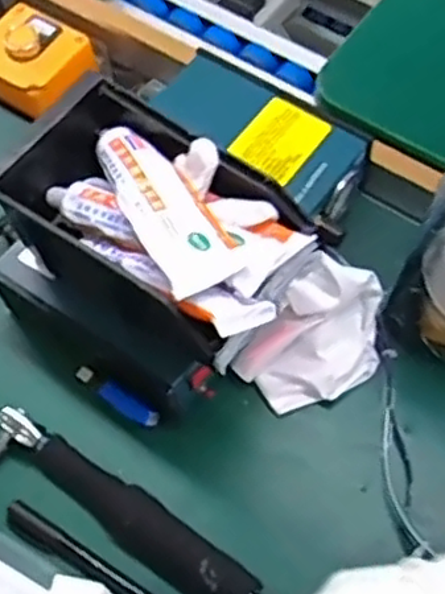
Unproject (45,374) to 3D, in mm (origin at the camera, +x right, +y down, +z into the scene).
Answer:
(-119, 52, 545)

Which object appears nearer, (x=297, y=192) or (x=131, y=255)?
(x=131, y=255)

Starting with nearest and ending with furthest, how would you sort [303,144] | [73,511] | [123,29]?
[73,511]
[303,144]
[123,29]

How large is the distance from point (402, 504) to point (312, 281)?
0.498 ft

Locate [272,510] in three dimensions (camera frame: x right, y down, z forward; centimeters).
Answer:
(3.2, 13.7, 50.8)

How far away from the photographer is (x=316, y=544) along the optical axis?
0.49m

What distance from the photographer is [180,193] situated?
459 mm

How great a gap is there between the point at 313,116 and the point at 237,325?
21.5 centimetres

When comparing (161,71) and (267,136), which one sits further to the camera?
(161,71)

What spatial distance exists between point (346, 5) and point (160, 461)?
2.596 feet

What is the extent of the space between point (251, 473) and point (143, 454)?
71mm

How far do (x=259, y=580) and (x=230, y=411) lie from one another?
110 millimetres

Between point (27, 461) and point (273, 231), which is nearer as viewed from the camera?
point (273, 231)

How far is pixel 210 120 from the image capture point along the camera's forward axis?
614 mm

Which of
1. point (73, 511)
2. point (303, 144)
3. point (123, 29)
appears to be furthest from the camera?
point (123, 29)

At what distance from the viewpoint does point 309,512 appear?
50.6 centimetres

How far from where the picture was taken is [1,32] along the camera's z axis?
63.9 cm

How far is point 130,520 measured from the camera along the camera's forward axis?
480 mm

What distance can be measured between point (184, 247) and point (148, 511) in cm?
16.5

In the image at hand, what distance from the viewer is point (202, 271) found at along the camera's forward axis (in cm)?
42.3

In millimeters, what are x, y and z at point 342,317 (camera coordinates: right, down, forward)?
(80, 14, 523)

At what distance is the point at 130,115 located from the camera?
492mm

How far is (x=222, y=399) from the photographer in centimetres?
53.1
